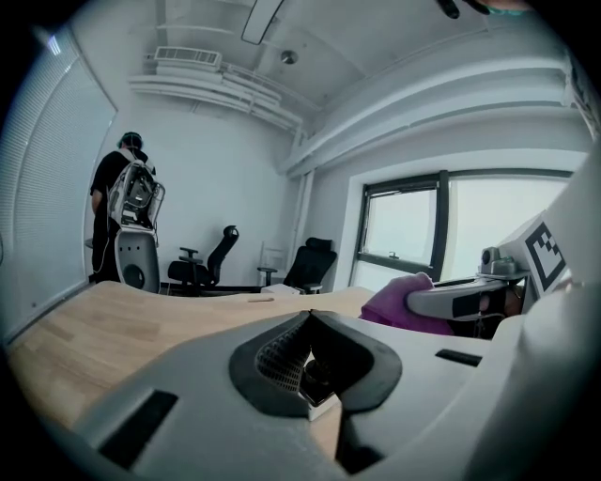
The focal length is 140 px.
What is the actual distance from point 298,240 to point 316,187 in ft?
2.723

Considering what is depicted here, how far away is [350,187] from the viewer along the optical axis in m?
1.534

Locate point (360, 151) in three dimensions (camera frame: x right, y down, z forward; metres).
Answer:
(0.600, -0.989, 1.362)

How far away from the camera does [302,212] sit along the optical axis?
6.382 feet

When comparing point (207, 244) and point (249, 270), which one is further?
point (249, 270)

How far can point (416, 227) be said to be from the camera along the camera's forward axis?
1164mm

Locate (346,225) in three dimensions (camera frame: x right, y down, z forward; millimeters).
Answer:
(449, -169, 1542)

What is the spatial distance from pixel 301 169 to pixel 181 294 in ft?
7.652

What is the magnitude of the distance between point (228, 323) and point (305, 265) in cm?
127.5

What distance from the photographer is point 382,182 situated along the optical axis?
4.764ft

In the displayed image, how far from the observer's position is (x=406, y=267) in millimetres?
1158

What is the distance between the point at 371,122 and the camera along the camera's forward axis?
36.50 inches

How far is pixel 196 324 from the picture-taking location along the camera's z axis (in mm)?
301

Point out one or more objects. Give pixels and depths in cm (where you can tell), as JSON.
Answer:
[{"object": "person", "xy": [106, 178]}, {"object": "dispenser", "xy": [316, 387]}, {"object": "cloth", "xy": [394, 301], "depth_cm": 13.6}]

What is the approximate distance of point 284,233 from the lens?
90.25 inches

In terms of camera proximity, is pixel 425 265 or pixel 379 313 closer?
pixel 379 313

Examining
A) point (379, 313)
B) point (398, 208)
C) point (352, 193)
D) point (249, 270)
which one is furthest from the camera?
point (249, 270)

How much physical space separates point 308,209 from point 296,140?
102.7cm
